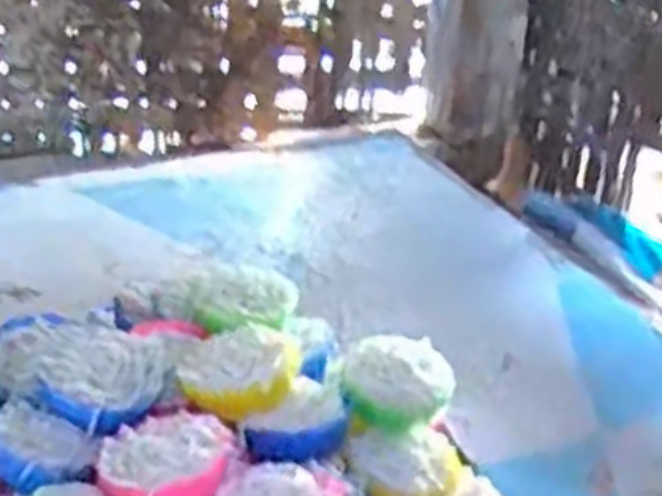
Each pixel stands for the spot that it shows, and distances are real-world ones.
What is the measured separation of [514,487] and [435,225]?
0.37 metres

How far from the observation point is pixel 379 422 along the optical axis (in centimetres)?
59.9

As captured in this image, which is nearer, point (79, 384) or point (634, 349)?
point (79, 384)

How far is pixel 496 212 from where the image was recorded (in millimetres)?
1015

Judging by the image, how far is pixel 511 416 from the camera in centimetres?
72.5

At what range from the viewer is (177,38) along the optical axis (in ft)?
4.12

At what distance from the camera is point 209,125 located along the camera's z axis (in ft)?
4.29

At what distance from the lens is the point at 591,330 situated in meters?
0.84

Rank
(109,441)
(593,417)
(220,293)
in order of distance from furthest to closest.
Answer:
(593,417) → (220,293) → (109,441)

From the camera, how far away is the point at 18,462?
53.5 cm

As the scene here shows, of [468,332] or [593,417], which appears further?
[468,332]

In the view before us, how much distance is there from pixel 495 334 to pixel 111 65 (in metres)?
0.61

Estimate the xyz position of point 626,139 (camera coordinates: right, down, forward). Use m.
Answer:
(0.319, -0.117, 1.211)

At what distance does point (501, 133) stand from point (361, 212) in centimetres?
40.8

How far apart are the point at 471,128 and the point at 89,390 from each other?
84.4cm

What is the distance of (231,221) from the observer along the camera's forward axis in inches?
37.46

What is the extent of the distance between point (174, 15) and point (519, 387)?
66.2cm

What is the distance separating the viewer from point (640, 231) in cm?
122.9

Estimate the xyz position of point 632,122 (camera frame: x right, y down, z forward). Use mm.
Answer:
(321, -134, 1194)

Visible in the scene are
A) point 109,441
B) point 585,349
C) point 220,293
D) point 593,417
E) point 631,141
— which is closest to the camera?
point 109,441

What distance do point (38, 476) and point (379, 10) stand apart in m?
0.88

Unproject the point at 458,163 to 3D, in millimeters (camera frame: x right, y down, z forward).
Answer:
(152, -101, 1347)

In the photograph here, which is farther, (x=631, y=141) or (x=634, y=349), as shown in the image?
(x=631, y=141)
